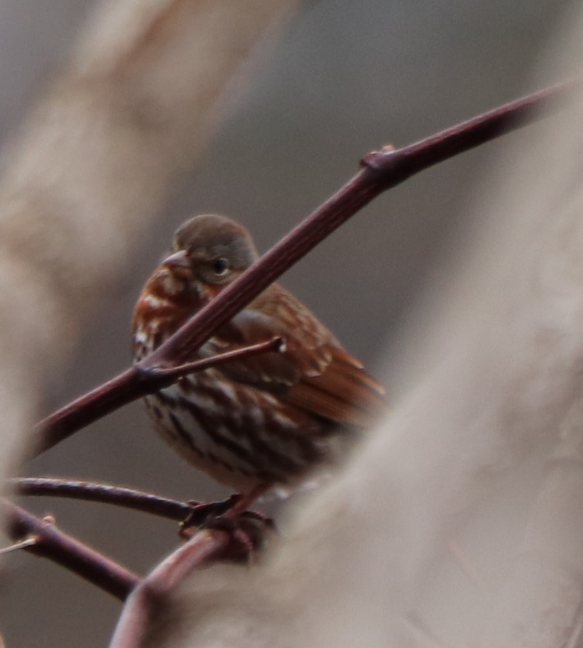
How wide is the bird located at (252, 391) from the gripper's point of view? Answer: ~67 mm
How much distance separates the camera from the bird located at (252, 391)? Answer: ~608 mm
